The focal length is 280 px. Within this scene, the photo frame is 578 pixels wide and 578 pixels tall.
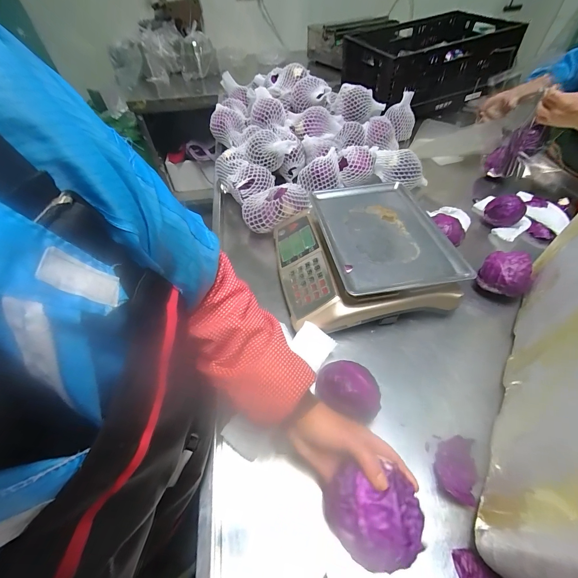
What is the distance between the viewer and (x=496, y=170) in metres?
0.819

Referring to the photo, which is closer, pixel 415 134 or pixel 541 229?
pixel 541 229

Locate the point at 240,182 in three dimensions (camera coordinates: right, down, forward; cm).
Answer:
(-13.1, -28.7, 75.7)

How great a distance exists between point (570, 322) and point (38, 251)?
21.61 inches

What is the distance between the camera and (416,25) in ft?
3.577

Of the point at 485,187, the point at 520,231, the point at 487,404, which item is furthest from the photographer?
the point at 485,187

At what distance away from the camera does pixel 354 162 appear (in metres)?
0.822

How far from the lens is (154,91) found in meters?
1.545

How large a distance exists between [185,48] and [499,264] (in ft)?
5.972

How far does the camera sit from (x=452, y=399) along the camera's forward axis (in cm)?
48.2

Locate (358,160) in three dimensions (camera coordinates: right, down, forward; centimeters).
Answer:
(20.4, -37.3, 82.0)

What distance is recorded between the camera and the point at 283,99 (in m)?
0.941

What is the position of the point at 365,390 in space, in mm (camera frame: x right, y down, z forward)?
(115, 153, 424)

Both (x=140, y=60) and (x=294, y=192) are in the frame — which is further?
(x=140, y=60)

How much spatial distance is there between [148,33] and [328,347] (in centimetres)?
185.6

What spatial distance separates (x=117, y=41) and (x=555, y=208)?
6.710 feet

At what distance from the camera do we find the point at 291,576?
14.39 inches

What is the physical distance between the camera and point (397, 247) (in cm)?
56.6

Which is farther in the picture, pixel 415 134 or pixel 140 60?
pixel 140 60

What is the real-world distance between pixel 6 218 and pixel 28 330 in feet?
0.183

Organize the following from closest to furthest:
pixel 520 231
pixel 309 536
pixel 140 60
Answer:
1. pixel 309 536
2. pixel 520 231
3. pixel 140 60

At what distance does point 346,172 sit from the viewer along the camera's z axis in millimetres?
831

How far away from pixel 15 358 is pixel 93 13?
6.797 ft
